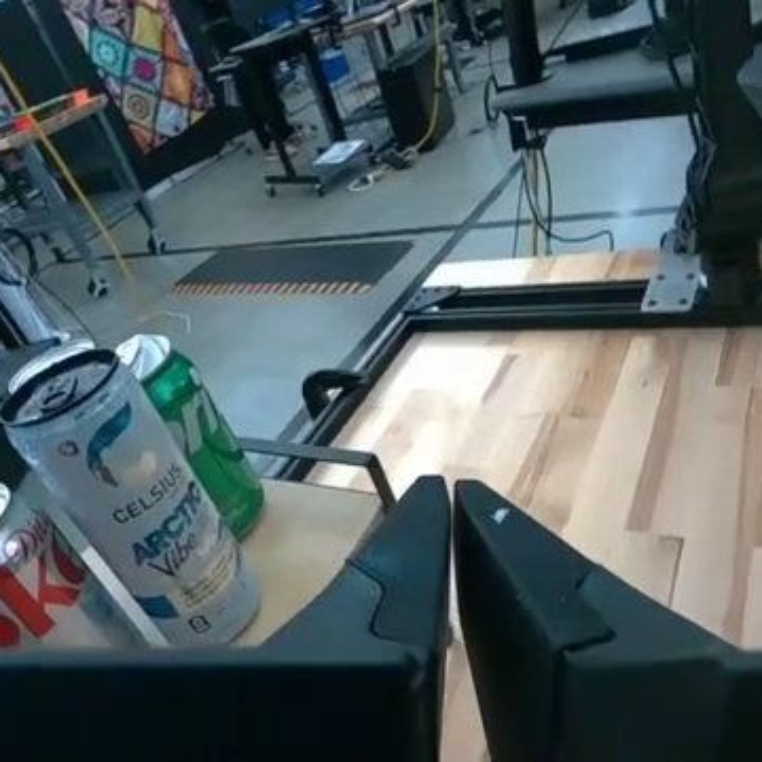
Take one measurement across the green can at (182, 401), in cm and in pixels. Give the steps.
Actual span ≈ 12.8 cm
Edge pixels: (140, 336), (257, 517)
Apparent span = √((257 - 140)² + (517 - 336)²) = 216 px
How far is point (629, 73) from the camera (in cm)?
101.5
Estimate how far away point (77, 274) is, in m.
4.426
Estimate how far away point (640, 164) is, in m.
3.174
